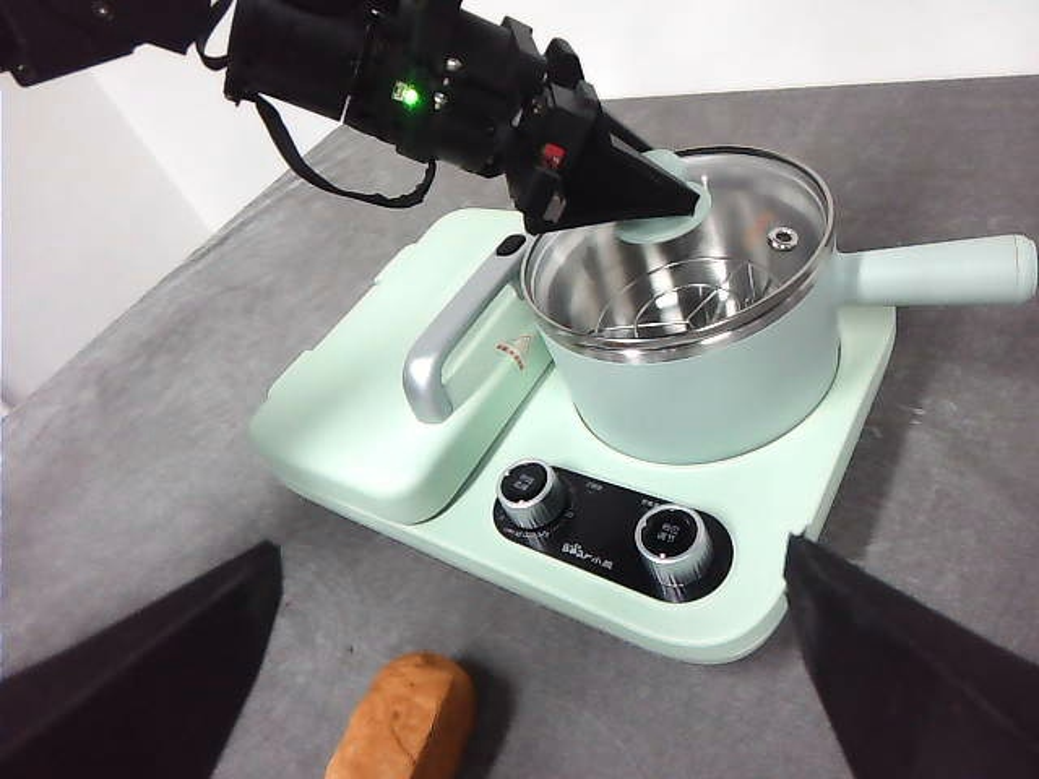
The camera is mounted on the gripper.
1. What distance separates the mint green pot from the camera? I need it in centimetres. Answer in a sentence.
The picture puts the mint green pot at a depth of 32.6 cm.
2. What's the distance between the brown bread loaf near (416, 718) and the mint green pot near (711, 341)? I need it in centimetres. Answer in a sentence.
Taking depth into account, the brown bread loaf near (416, 718) and the mint green pot near (711, 341) are 22.4 cm apart.
